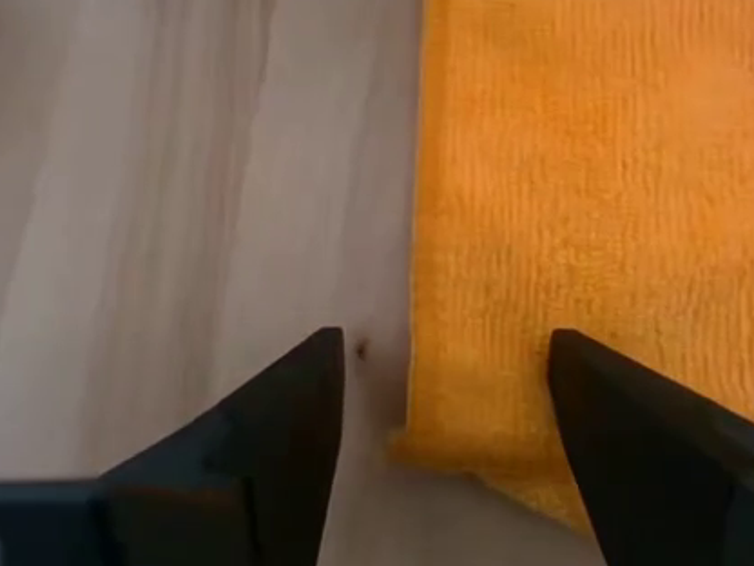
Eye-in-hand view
With respect to the gripper tips, the lateral displacement of the orange towel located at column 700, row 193 is 4.9 centimetres to the right.
The orange towel lies ahead of the gripper tips, along the gripper axis, by 1.8 centimetres.
In the end effector frame, the vertical misalignment between the approach axis and the orange towel is 2.7 centimetres up.
